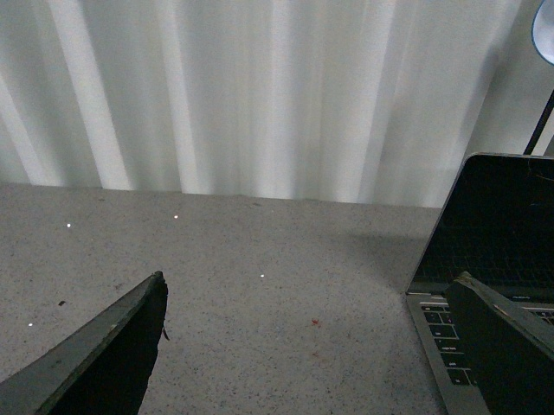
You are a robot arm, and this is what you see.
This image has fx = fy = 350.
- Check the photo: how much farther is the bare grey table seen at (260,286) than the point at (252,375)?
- approximately 10.7 centimeters
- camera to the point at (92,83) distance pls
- approximately 54.3 centimeters
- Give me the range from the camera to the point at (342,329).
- approximately 39.4 centimeters
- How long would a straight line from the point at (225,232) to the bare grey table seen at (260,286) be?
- approximately 13.6 centimeters
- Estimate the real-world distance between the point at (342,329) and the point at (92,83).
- approximately 52.2 centimeters
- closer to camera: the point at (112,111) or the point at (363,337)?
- the point at (363,337)
